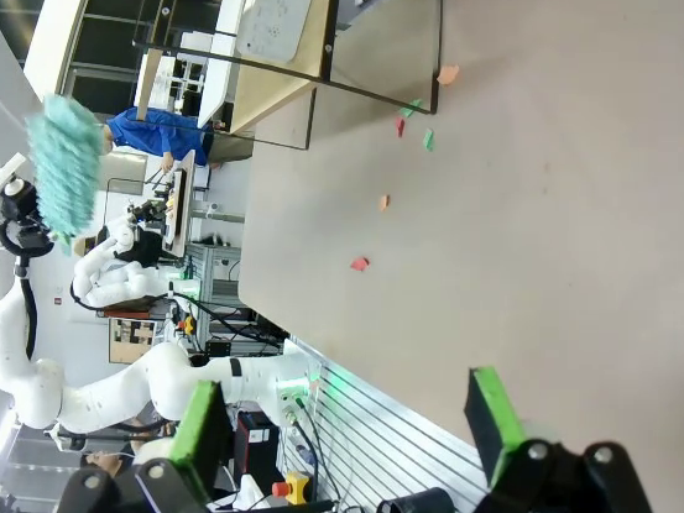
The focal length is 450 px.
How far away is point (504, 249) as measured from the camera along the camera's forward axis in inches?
16.55

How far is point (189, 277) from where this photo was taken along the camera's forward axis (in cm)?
263.5

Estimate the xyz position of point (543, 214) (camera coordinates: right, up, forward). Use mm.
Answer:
(185, 39, 378)

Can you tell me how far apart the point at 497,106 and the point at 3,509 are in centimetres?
87.7

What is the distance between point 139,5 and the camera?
467.3 centimetres

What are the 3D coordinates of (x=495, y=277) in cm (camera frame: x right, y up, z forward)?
(15.4, -2.1, 42.7)

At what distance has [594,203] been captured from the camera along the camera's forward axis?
0.331m

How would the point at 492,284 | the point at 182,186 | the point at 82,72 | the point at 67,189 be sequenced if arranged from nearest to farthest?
the point at 492,284 < the point at 67,189 < the point at 182,186 < the point at 82,72

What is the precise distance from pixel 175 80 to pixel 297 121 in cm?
281.9

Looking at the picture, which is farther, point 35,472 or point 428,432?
point 35,472

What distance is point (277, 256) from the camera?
980 millimetres

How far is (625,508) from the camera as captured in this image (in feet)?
0.224

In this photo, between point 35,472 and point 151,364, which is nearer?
point 151,364

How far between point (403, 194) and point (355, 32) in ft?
1.184

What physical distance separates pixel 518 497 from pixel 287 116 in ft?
3.341

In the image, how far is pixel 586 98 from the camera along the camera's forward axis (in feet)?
1.100

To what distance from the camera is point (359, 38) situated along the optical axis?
71.9cm

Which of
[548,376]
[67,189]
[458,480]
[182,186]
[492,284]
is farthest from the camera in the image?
[182,186]

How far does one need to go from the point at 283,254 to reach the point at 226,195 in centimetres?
225.5

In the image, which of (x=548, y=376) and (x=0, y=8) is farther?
(x=0, y=8)

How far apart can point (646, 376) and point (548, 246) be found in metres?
0.147

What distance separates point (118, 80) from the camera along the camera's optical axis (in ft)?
15.733

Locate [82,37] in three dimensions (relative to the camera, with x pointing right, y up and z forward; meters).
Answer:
(-3.217, 2.762, 4.410)
